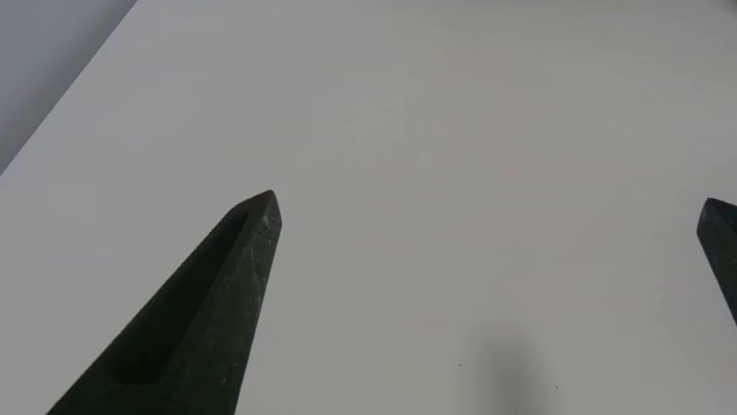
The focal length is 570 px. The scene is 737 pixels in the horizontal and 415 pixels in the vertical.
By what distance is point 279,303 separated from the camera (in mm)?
222

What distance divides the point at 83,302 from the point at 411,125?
16.5 cm

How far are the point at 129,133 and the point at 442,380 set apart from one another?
226 mm

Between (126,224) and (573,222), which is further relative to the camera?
(126,224)

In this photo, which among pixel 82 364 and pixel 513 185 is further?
pixel 513 185

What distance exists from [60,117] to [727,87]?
14.40 inches

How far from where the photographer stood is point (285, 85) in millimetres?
335

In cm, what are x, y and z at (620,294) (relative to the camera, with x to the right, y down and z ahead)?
(9.3, 3.2, 19.8)

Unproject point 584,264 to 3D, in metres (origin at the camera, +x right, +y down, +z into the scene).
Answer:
(0.084, 0.022, 0.210)

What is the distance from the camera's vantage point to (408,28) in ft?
1.19

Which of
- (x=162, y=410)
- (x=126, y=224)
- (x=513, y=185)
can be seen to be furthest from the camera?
(x=126, y=224)

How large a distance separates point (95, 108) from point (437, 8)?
0.22 metres

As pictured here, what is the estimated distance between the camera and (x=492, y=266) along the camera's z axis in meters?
0.22

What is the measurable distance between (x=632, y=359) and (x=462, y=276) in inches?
2.70

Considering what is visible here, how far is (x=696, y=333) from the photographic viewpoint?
181 mm

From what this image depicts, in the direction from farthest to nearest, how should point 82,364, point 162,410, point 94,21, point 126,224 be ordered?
point 94,21, point 126,224, point 82,364, point 162,410

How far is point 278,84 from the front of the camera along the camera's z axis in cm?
33.6

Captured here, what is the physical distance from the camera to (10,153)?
333 millimetres

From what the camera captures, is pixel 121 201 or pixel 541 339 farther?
pixel 121 201

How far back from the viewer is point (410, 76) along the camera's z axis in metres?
0.32

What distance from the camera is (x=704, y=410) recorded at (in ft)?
0.53

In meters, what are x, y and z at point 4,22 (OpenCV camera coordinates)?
(-0.195, -0.100, 0.337)

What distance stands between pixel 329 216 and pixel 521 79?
0.447 feet
